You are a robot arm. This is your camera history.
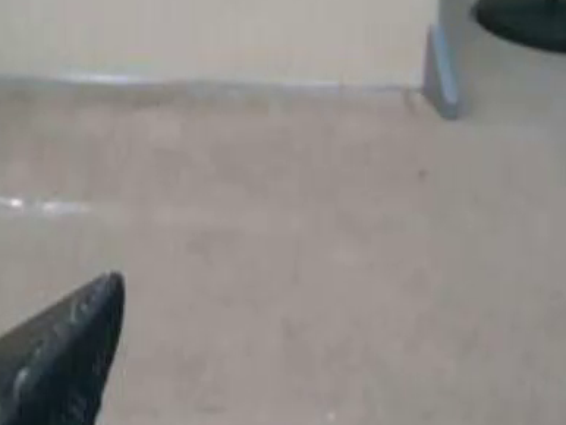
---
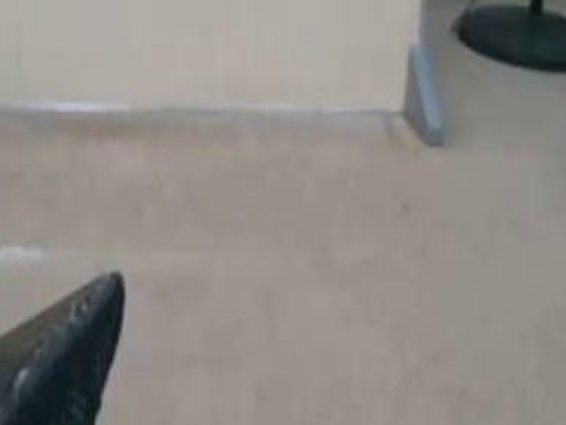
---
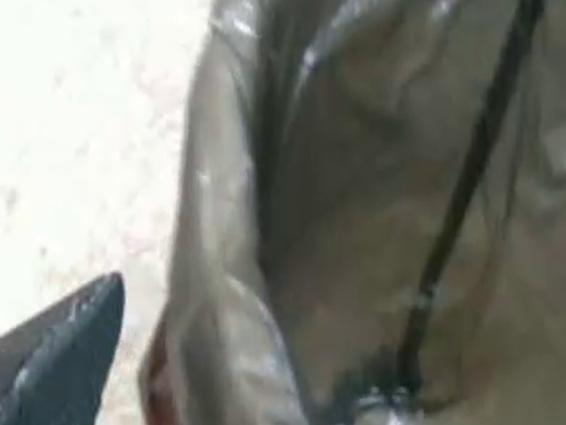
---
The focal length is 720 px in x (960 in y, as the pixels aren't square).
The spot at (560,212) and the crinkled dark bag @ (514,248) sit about 2.6 cm from each other.
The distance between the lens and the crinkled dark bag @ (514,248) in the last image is 31.8 cm.
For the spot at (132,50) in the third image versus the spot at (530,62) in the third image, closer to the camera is the spot at (530,62) in the third image.
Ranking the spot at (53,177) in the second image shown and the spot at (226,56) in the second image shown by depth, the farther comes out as the spot at (226,56) in the second image shown.
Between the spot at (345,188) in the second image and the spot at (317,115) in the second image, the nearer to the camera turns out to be the spot at (345,188) in the second image.
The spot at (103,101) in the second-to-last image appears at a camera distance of 129.3 cm.
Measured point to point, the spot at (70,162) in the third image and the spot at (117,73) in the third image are 6.0 cm apart.
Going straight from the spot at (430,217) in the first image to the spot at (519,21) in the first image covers 90.7 cm.
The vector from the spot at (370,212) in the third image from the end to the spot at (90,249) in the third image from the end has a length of 39.6 cm.
